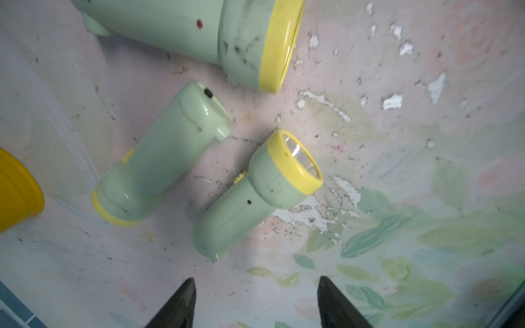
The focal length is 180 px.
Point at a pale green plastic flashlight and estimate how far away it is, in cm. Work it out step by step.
Pixel: (192, 124)
Opposite edges: (141, 139), (179, 177)
Apparent size = sqrt((179 - 141)^2 + (177 - 139)^2) = 54 px
Actual size: about 3.6 cm
Depth = focal length * actual size / apparent size = 180 * 3.6 / 54 = 12.0 cm
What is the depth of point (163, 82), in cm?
13.7
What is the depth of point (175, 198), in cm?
18.4
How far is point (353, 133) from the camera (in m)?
0.13
